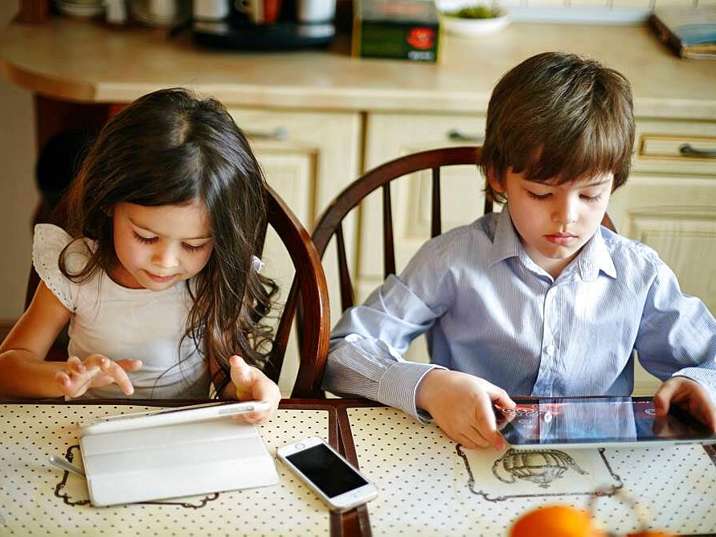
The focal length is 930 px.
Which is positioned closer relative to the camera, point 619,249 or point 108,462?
point 108,462

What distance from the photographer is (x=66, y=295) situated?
1359mm

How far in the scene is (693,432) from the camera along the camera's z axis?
1.14 meters

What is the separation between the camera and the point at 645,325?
143cm

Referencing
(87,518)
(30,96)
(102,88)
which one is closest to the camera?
(87,518)

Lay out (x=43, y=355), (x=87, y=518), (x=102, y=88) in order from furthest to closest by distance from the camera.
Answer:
(x=102, y=88) > (x=43, y=355) > (x=87, y=518)

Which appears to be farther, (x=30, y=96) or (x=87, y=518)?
(x=30, y=96)

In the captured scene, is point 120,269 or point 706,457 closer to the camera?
point 706,457

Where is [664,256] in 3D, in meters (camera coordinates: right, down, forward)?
(0.76, -0.03, 2.34)

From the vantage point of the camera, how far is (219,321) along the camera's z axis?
1.38 m

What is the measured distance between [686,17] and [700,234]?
619 mm

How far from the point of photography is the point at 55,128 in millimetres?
2436

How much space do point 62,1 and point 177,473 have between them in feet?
5.88

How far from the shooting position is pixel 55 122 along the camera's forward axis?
2428 mm

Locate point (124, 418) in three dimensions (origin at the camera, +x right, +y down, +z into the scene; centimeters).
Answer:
(-28, 18, 109)

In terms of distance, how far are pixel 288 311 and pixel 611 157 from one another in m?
0.52

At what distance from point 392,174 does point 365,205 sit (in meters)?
0.69

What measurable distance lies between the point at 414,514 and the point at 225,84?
1313 mm

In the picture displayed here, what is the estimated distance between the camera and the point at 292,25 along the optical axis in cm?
229

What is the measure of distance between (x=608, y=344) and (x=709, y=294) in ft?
3.56

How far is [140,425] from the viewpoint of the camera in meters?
1.07

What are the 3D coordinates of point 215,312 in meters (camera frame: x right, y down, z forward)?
(-0.21, 0.06, 1.38)

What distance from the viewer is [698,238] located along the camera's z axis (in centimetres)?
232
